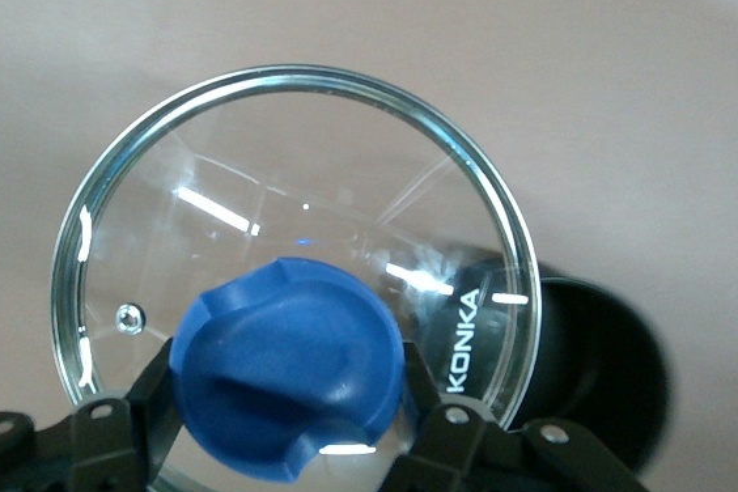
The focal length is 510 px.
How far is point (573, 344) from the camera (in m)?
0.40
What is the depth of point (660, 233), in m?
0.41
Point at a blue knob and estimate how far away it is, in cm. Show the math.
Position in the image: (285, 361)
Edge pixels: (182, 417), (392, 319)
Size in pixels = √((392 - 182)² + (417 - 319)²) = 232 px
True size ≈ 5.7 cm
Distance from the camera = focal length × true size / size in pixels = 510 × 5.7 / 232 = 12.5 cm
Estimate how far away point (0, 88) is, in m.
0.40
